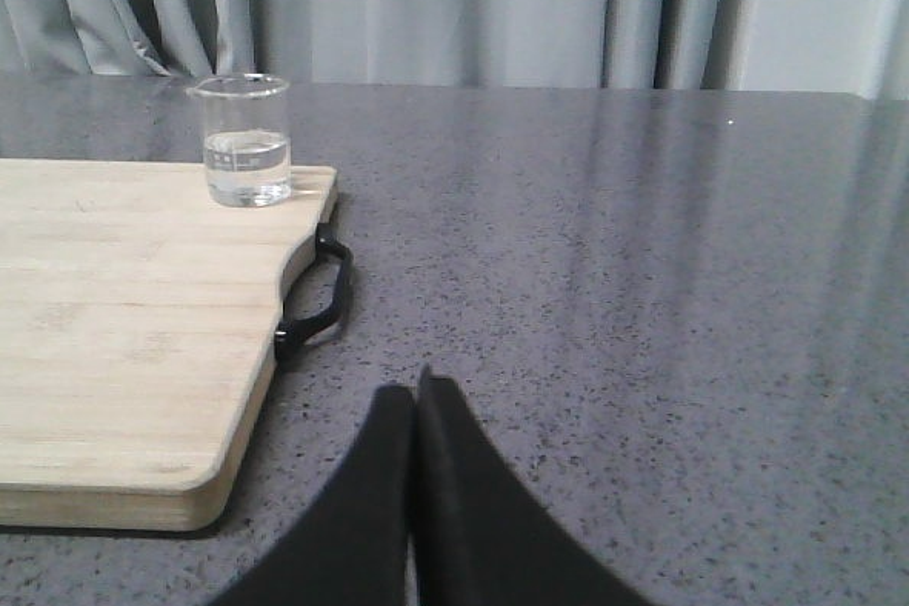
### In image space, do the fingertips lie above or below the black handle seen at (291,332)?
Below

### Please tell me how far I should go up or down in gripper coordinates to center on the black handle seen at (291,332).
6.6 centimetres down

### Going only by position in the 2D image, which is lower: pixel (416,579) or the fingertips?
Pixel (416,579)

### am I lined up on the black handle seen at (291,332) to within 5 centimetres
No

